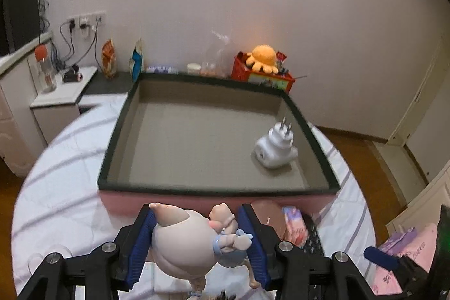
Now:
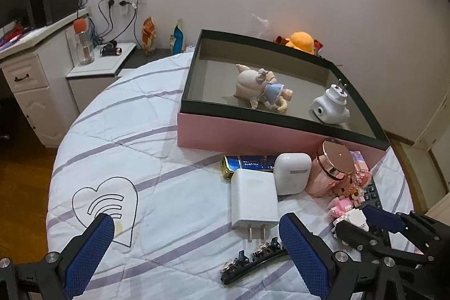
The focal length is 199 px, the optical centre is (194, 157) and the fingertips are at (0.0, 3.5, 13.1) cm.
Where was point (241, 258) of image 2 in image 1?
out of view
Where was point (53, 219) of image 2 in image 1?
[17, 279]
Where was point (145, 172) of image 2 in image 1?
[79, 241]
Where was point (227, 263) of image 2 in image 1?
out of view
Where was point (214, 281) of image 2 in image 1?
out of view
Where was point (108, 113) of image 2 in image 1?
[49, 177]
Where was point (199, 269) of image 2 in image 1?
out of view
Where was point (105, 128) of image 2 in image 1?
[47, 194]
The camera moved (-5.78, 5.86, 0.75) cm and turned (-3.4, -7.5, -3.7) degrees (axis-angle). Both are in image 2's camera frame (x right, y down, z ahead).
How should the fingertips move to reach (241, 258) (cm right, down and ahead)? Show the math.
In image 1: out of view, so can't triangulate
Depth ≈ 13.7 cm
Right of the camera ≈ 3.6 cm
Down from the camera ≈ 7.9 cm
Offset = (right, down, depth) − fingertips = (3.6, 7.9, 13.7) − (0.0, 3.5, 13.1) = (3.6, 4.4, 0.6) cm
Between the fingers? no
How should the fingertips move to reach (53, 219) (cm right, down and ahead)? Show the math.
In image 1: (17, 279)
Lens distortion: too large to triangulate
Depth ≈ 15.0 cm
Right of the camera ≈ -13.7 cm
Down from the camera ≈ 6.0 cm
Offset = (right, down, depth) − fingertips = (-13.7, 6.0, 15.0) − (0.0, 3.5, 13.1) = (-13.7, 2.5, 1.9) cm
Between the fingers? no
